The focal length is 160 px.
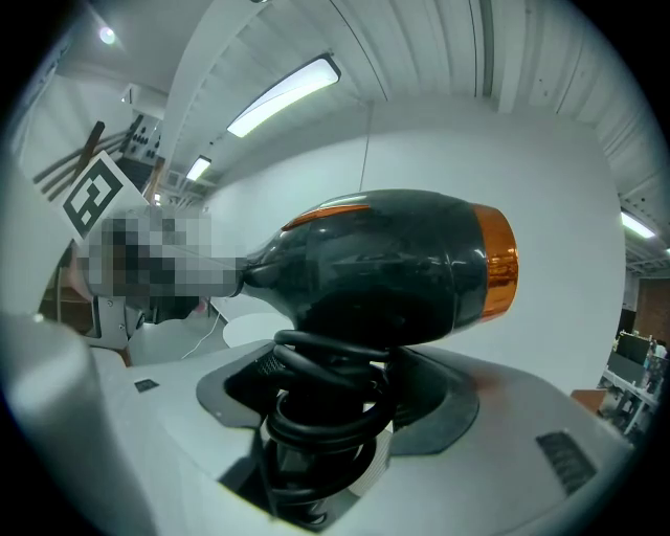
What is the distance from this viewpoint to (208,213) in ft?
9.123

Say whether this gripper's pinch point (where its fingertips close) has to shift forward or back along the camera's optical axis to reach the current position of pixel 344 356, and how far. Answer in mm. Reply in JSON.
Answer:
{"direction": "back", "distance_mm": 24}

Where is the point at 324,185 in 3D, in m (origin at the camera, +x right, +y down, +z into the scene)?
(-0.089, -0.631, 1.158)

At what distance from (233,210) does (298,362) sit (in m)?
2.579

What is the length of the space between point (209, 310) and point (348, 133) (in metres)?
3.058

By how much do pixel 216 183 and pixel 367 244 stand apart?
420.5cm

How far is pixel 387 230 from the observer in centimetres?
7.5

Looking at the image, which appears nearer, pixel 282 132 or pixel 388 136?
pixel 388 136

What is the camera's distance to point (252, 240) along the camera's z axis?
5.362 feet

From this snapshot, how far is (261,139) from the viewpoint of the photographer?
1630mm

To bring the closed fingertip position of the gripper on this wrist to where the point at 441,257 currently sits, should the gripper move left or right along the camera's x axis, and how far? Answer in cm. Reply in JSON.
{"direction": "right", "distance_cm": 5.8}

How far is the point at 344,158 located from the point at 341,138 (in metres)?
0.237

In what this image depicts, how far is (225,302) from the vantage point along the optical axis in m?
1.968

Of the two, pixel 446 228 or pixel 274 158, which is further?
pixel 274 158

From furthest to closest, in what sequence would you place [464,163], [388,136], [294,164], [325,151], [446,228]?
1. [294,164]
2. [325,151]
3. [388,136]
4. [464,163]
5. [446,228]

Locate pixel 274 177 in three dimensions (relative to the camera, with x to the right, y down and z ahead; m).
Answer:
(-0.659, -0.968, 1.526)

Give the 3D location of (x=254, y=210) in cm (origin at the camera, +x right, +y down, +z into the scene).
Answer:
(-93.7, -64.5, 166.9)

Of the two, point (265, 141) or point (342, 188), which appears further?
point (265, 141)

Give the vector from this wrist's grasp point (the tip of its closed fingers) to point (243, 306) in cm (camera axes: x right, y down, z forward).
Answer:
(-107.1, 41.6, 156.5)

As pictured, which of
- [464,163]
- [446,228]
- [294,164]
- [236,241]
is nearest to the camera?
[446,228]

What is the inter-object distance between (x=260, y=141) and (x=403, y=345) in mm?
2560

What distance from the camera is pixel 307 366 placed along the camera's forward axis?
0.080 m

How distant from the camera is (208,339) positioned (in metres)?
1.608

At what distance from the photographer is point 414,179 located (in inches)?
31.97

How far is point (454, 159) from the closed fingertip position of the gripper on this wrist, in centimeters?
113.0

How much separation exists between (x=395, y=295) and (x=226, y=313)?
252.7 centimetres

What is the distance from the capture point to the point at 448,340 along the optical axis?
66.4 centimetres
